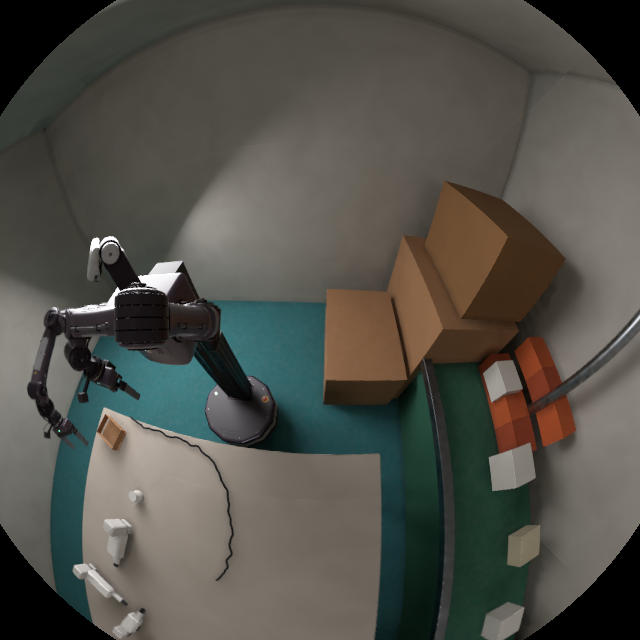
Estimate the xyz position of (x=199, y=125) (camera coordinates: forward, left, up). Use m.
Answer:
(1.028, 0.844, 1.363)

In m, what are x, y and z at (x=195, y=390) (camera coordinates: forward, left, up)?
(1.734, 1.090, -0.617)

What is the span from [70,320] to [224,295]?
2.168 meters

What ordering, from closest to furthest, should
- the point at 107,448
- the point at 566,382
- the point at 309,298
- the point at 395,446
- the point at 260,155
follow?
the point at 566,382, the point at 107,448, the point at 260,155, the point at 395,446, the point at 309,298

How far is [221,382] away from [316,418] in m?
0.787

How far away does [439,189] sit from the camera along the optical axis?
1386mm

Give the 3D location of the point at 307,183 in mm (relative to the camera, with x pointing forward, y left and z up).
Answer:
(1449, 90, 986)

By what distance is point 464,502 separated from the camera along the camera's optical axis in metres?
0.737

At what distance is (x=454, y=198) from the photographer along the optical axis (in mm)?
1023

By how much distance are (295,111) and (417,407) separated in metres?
2.088

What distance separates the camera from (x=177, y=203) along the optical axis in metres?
1.501

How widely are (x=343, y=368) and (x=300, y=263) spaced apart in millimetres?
1079

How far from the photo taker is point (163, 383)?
5.715ft

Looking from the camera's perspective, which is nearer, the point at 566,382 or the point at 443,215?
the point at 566,382

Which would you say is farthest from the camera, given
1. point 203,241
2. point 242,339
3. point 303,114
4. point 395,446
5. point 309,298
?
point 309,298

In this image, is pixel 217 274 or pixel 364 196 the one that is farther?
pixel 217 274

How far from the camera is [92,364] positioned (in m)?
0.351

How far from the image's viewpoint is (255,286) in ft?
7.407

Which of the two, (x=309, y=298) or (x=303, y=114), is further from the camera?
(x=309, y=298)

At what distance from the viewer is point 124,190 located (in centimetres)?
129.6

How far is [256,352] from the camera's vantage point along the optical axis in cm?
201.1

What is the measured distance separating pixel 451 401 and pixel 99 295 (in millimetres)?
3828

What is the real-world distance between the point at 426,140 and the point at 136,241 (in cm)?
274.7
